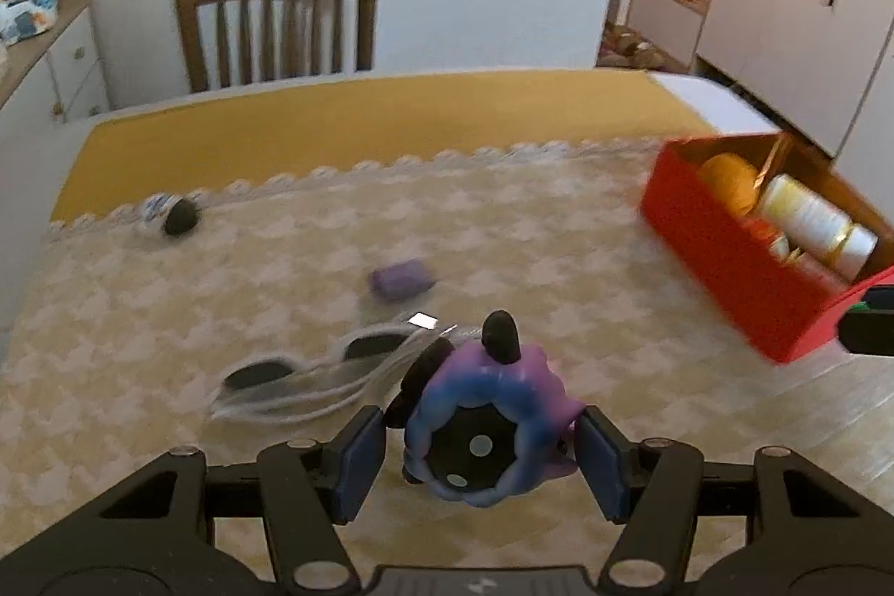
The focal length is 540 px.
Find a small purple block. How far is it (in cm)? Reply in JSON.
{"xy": [403, 281], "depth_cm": 32.5}
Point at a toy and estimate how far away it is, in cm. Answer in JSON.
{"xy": [483, 411], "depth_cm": 13.5}
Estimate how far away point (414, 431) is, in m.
0.137
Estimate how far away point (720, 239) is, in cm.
34.6
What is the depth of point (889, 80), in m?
1.484
